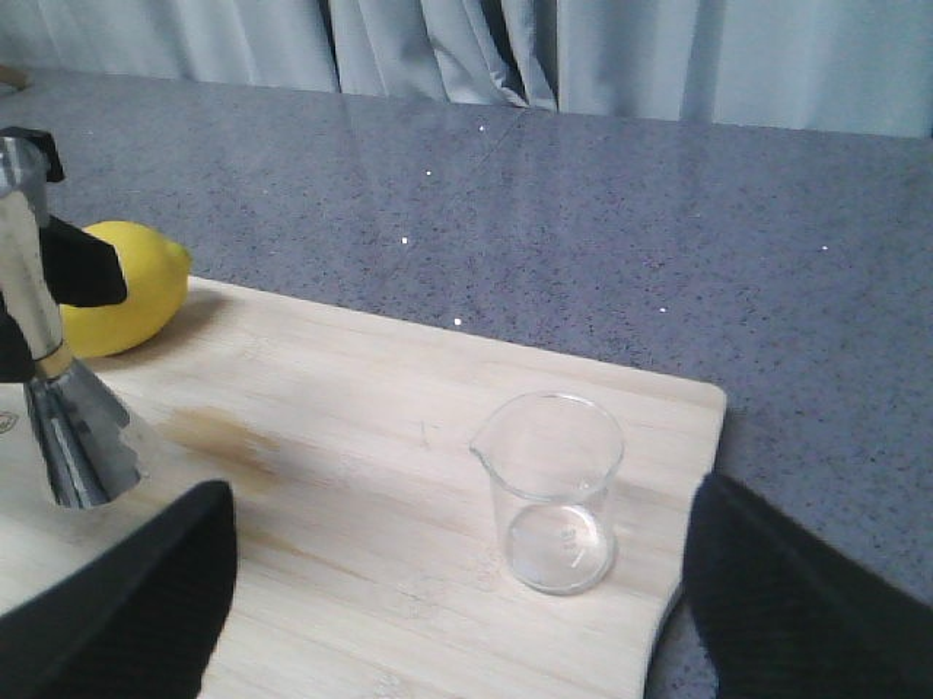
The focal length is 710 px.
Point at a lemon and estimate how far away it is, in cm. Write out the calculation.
Position in the image: (153, 261)
Opposite edges: (107, 354), (146, 226)
Apparent size = sqrt((146 - 107)^2 + (354 - 226)^2) = 134 px
True size ≈ 7.3 cm
Depth = focal length * true size / apparent size = 710 * 7.3 / 134 = 38.7 cm
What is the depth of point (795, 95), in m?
0.576
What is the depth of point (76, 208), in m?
0.608
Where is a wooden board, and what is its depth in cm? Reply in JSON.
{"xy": [338, 415], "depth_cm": 35.7}
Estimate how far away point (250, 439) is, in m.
0.350
